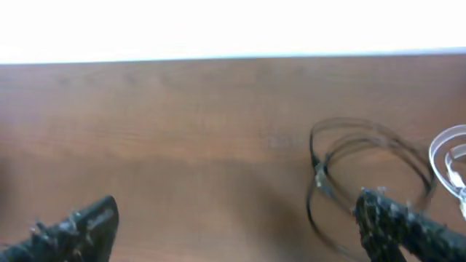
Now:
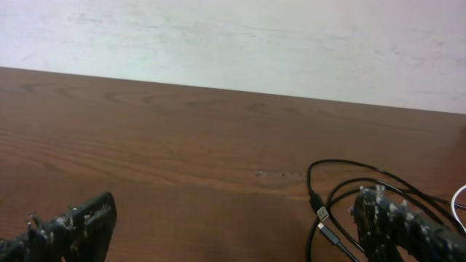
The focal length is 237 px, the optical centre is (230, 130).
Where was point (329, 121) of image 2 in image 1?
[332, 77]
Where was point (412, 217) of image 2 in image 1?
on the gripper
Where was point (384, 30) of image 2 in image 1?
out of view
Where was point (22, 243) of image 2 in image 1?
on the gripper
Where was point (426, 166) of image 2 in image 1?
[419, 113]
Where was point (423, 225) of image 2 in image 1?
on the gripper
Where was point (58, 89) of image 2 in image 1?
[82, 80]
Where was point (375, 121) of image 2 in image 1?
[377, 70]
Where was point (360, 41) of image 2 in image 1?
out of view
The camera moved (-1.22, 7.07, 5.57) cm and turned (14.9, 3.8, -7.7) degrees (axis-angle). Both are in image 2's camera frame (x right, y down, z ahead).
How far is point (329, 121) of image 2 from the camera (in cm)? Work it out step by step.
Match in image 1: (332, 77)
Lens distortion: small
Corrected for the turn = (332, 77) rotated by (-14.9, -3.8, 7.7) degrees = (314, 152)
Shift in y = 152 - 121 = 31 px
Pixels from centre = 152 - 130 = 22 px
Depth = (focal length * move down - pixels from centre * move ahead) / shift = (237 * 7.07 - 22 * 5.57) / 31 = (1675.59 - 122.54) / 31 = 1553.05 / 31 = 50.1 cm
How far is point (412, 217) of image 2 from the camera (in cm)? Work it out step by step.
Match in image 1: it moves with the camera, so can't triangulate
Depth by eye ≈ 7.3 cm
